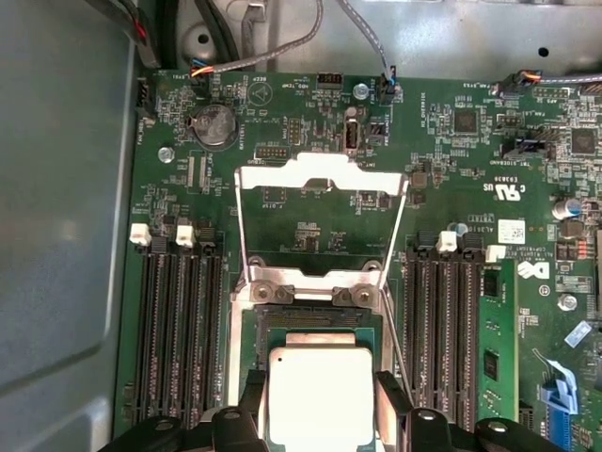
Relative to the camera, the point at (554, 391) is deeper than the cpu cover at pixel (321, 176) by 3.9 centimetres.
Compared with the point at (74, 269), the coin battery at pixel (213, 123) is farther from the lens by 3.4 centimetres.
Along the camera's viewing axis, the point at (370, 270) is 16.2 centimetres out.
Comparing the point at (534, 316) and the point at (47, 20), the more distant object is the point at (534, 316).
The scene depth at the point at (191, 352) is 17.2 centimetres.
